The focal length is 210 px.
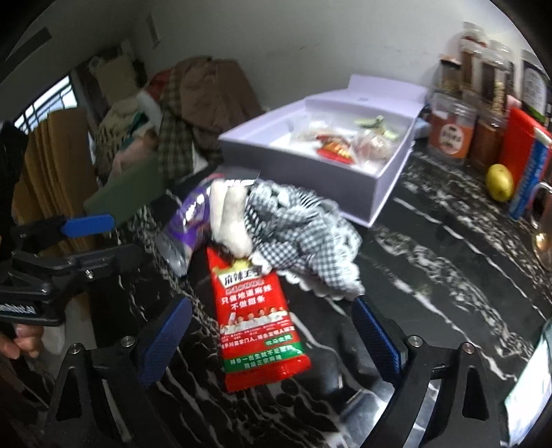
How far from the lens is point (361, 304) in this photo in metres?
0.10

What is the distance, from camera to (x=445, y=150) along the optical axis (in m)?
0.25

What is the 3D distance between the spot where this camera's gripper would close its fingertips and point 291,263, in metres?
0.04

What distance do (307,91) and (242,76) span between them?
30.3 centimetres

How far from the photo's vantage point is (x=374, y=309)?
0.298 feet

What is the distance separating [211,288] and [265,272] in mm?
58

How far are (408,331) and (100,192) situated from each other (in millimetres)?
1096

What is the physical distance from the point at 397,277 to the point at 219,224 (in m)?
0.16

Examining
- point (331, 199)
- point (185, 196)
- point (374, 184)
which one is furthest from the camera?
point (185, 196)

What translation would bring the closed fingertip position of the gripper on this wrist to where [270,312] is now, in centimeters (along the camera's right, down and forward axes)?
(-0.3, 1.9, 1.6)

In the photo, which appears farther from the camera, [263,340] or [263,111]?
[263,111]

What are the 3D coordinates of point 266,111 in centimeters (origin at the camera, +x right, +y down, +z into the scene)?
(-2.8, -57.3, 85.7)

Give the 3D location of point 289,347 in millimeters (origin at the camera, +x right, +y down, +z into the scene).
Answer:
(11, 75, 127)

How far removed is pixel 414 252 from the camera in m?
0.17

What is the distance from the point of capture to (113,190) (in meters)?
0.75

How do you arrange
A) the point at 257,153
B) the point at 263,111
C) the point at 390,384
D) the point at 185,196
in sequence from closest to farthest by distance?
the point at 390,384, the point at 257,153, the point at 185,196, the point at 263,111

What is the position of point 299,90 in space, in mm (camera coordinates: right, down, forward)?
(99, -544, 657)

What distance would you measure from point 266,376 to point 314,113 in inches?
16.83

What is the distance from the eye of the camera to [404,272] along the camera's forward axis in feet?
0.51

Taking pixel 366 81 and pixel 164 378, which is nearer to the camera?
pixel 164 378

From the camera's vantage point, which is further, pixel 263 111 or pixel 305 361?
pixel 263 111

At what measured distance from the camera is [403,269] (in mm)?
159

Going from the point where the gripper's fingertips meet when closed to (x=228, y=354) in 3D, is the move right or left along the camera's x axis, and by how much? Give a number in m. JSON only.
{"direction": "left", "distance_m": 0.032}

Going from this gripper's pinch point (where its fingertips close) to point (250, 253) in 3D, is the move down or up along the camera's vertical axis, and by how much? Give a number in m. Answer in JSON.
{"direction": "up", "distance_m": 0.022}

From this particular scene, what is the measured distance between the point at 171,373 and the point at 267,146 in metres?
0.24

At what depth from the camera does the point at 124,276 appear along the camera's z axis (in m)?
0.20

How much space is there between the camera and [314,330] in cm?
14.1
